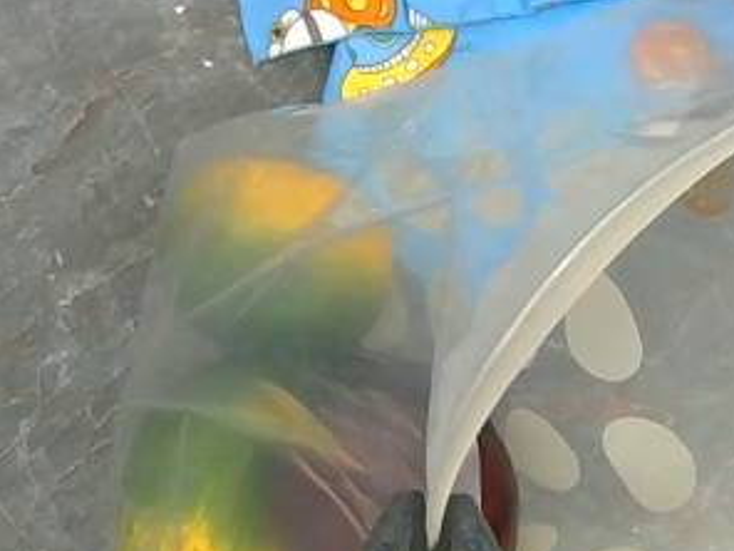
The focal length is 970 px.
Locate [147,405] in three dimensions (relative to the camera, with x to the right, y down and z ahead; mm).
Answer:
(-77, 46, 347)

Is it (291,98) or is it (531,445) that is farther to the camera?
(291,98)

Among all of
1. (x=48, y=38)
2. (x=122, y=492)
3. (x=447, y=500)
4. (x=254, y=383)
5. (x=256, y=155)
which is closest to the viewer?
(x=447, y=500)

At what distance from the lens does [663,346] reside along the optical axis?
365 mm

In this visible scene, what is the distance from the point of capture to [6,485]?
35.7 cm

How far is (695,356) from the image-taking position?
1.193ft

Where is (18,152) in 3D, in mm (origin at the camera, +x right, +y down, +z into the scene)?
(-130, -45, 382)

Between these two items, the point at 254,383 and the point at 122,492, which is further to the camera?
the point at 122,492

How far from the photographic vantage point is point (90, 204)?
377 millimetres

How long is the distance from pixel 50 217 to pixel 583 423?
0.21m

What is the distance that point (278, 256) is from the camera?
33.9 centimetres

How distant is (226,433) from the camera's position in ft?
1.04

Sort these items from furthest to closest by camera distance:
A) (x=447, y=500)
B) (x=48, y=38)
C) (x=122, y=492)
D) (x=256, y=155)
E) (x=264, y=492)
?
1. (x=48, y=38)
2. (x=256, y=155)
3. (x=122, y=492)
4. (x=264, y=492)
5. (x=447, y=500)

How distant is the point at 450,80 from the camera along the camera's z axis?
0.38 m

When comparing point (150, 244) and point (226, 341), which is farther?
point (150, 244)

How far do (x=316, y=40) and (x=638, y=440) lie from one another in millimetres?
195

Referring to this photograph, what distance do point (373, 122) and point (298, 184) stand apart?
0.04 meters

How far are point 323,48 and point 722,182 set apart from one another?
164 millimetres

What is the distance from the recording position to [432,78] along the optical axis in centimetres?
37.6

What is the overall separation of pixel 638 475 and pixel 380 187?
144 millimetres

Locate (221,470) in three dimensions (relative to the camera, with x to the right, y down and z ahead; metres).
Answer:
(-0.046, 0.062, 0.307)

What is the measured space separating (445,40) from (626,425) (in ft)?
0.54

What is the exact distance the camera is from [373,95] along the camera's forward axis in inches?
14.81
